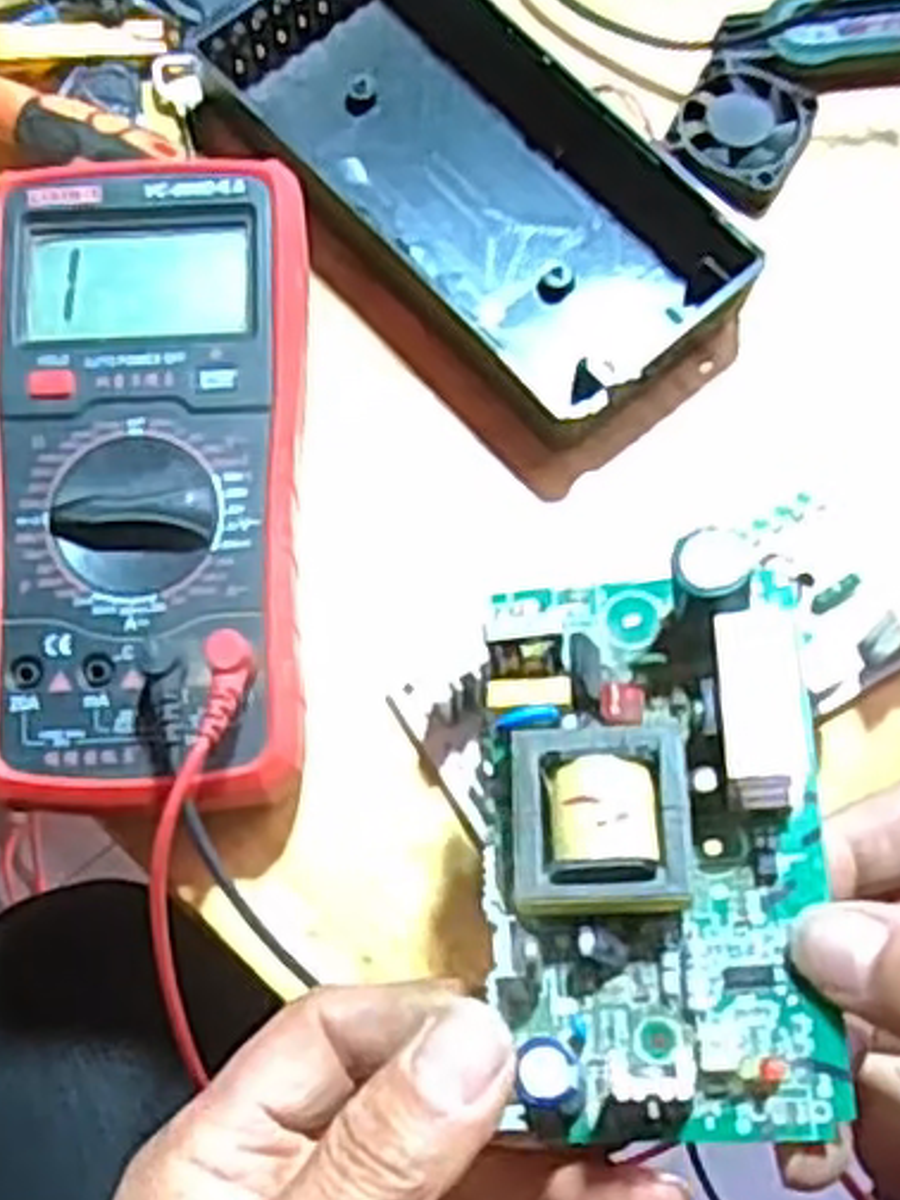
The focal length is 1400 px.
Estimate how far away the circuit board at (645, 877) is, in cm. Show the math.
Edge pixels: (687, 533), (750, 1143)
Actual span ≈ 13.0 cm
Apparent span = √((750 − 687)² + (1143 − 533)²) = 613 px
Depth = focal length × actual span / apparent span = 1400 × 13.0 / 613 = 29.7 cm
